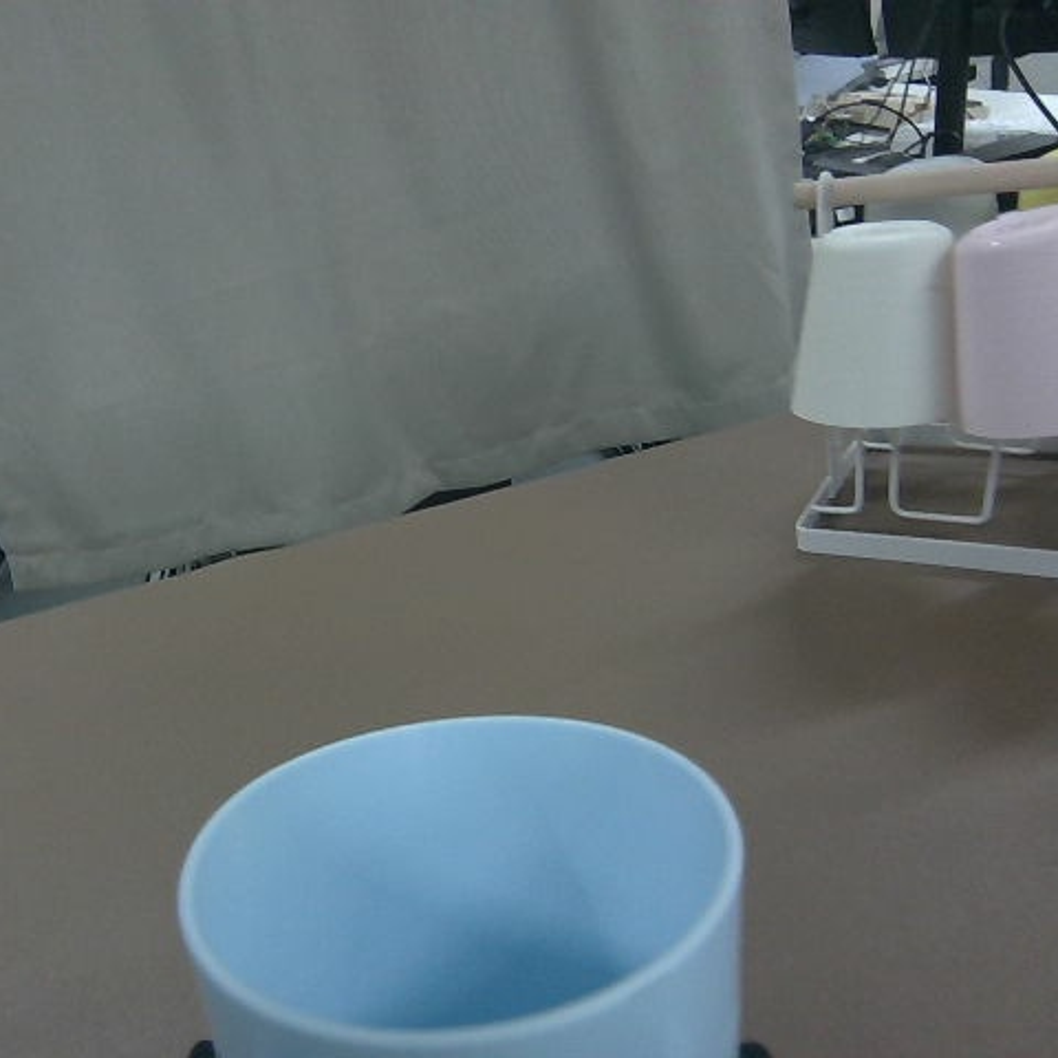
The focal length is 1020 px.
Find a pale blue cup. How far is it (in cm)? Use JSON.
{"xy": [486, 887], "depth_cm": 19.0}
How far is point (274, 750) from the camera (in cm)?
50.8
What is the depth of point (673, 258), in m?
1.178
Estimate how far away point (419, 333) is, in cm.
123.2
